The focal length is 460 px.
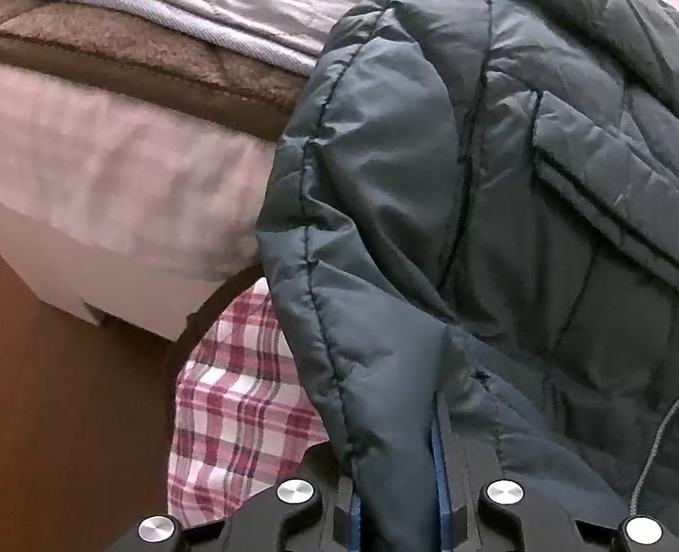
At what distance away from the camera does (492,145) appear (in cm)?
17.9

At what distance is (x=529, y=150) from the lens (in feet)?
0.578

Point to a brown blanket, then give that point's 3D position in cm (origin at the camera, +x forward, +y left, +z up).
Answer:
(109, 43), at (17.8, 11.4, 11.1)

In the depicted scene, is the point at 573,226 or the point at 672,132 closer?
the point at 573,226

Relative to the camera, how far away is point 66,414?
0.562 m

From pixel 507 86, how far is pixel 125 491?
2.162 ft

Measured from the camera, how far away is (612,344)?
0.621ft

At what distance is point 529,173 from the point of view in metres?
0.175

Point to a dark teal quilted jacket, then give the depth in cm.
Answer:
(556,237), 17.9 cm

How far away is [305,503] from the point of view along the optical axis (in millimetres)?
73

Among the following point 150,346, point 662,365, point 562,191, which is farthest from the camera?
point 150,346

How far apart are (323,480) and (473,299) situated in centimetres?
10.7

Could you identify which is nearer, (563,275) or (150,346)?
(563,275)

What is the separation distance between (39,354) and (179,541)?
26.81 inches

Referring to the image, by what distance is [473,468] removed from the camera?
81 mm

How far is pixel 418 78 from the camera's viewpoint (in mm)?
163

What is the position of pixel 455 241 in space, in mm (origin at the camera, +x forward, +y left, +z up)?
(170, -44, 13)

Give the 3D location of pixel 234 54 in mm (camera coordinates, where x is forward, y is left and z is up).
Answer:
(192, 52, 103)
